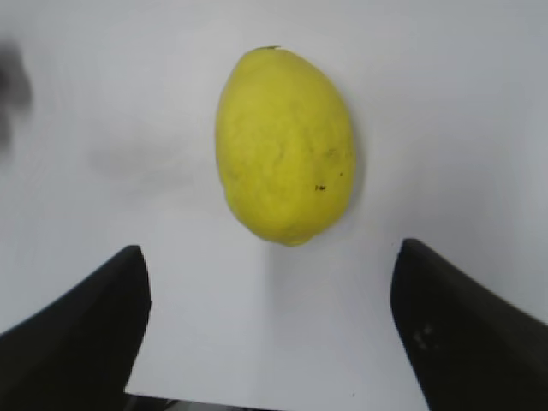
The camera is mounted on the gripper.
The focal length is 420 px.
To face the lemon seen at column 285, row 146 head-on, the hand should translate 1 cm to the right and 2 cm up.
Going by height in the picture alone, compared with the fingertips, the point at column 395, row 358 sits lower.
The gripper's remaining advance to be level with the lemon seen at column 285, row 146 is 5 cm.
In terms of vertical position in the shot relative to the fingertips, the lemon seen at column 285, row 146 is further up.
